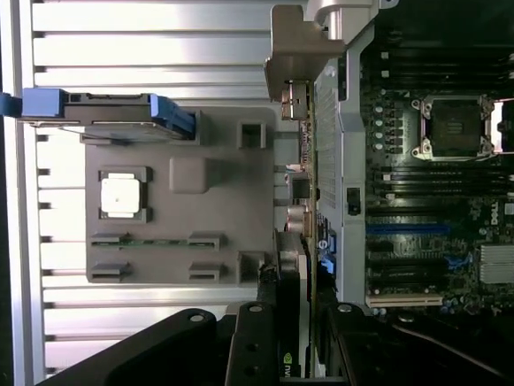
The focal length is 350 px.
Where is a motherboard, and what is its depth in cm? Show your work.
Position in the image: (462, 124)
Endpoints: (460, 50), (460, 312)
Size in the image = 312 - 50 = 262 px
Actual size: about 30.4 cm
Distance = focal length * actual size / size in the image = 350 * 30.4 / 262 = 40.6 cm
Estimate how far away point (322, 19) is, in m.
0.267
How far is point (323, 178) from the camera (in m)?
0.331
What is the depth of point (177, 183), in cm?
26.7
